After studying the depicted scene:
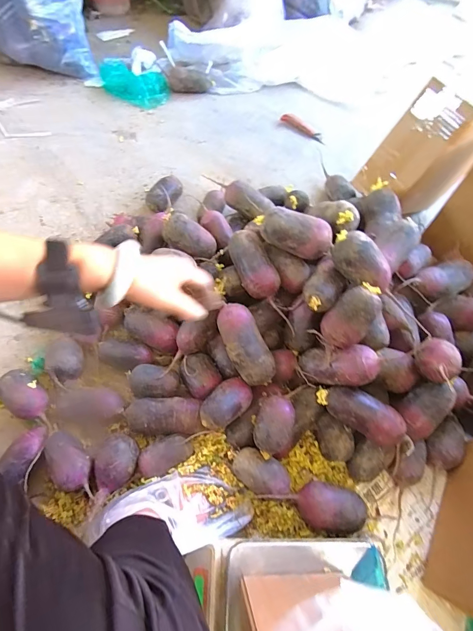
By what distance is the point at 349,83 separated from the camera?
111.7 centimetres

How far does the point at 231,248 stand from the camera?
0.626m

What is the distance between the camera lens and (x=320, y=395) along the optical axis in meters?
0.590

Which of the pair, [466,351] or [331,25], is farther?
[331,25]

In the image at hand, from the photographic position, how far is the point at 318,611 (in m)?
0.245

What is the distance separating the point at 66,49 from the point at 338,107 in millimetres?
873

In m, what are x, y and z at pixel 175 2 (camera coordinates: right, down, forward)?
(-0.236, -1.218, 1.307)

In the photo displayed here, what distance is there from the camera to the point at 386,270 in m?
0.538

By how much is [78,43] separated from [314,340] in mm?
1170

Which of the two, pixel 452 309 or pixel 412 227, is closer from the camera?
pixel 412 227

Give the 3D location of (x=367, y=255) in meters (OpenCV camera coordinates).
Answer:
(0.206, -0.095, 0.528)

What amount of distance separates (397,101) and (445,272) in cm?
83.1

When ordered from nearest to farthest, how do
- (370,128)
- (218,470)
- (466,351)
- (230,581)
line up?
1. (230,581)
2. (218,470)
3. (466,351)
4. (370,128)

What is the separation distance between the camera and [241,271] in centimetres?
61.2

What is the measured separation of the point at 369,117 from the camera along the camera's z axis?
1.101 m

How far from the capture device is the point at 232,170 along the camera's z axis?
97.0 cm

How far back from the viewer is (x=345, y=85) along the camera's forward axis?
1.112m

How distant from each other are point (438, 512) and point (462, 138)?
0.707m

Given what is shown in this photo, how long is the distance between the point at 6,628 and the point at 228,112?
3.948 feet

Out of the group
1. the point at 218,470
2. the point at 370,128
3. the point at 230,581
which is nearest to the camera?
the point at 230,581

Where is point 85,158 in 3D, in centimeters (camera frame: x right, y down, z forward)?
(-42.0, -43.5, 93.3)

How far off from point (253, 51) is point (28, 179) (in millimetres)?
815

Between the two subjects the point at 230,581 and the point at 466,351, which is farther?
the point at 466,351
